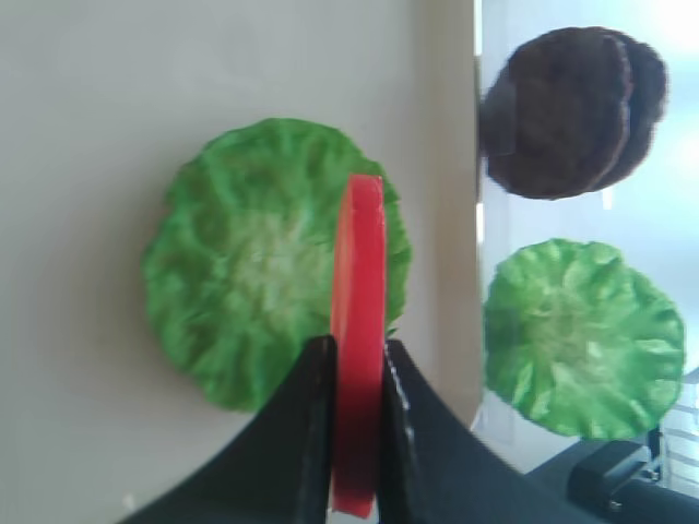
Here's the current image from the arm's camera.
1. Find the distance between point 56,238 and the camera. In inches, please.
7.4 in from the camera.
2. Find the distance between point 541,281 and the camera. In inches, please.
12.6 in from the camera.
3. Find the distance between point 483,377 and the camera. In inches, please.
11.7 in from the camera.
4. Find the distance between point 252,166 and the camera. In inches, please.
8.2 in from the camera.
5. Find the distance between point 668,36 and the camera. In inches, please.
18.3 in from the camera.
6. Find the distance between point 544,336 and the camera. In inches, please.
12.6 in from the camera.
